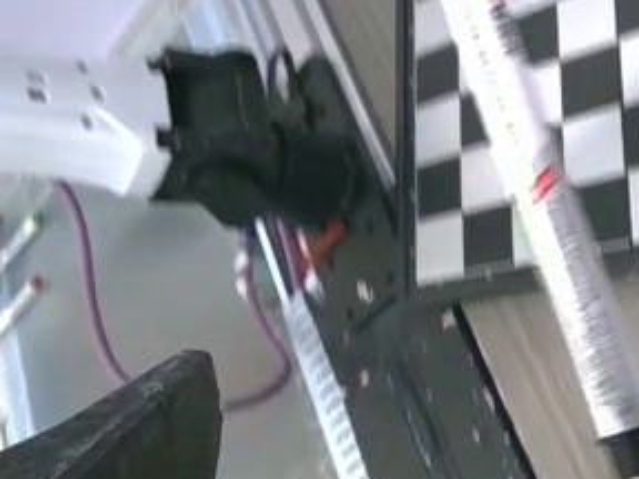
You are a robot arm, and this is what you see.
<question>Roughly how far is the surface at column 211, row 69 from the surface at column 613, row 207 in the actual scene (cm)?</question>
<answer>23.9 centimeters</answer>
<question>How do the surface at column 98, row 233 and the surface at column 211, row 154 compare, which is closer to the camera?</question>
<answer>the surface at column 211, row 154</answer>
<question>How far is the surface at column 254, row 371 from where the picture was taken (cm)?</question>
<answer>68.5 centimeters</answer>
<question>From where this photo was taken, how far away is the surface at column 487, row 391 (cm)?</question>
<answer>53.0 centimeters</answer>
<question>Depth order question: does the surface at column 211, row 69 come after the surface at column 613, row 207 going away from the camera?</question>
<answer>yes</answer>
